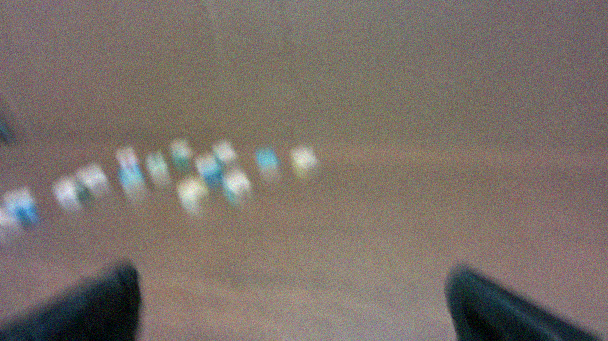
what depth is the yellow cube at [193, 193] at 444 mm
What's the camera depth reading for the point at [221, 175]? 556 mm
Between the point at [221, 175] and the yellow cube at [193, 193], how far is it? 115 mm
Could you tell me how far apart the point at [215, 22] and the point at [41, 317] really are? 613 mm
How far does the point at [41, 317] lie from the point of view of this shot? 62 mm
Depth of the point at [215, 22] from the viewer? 580 mm
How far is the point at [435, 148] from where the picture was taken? 584 mm
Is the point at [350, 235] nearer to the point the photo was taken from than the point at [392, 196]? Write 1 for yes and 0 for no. 1
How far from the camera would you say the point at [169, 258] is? 369 mm
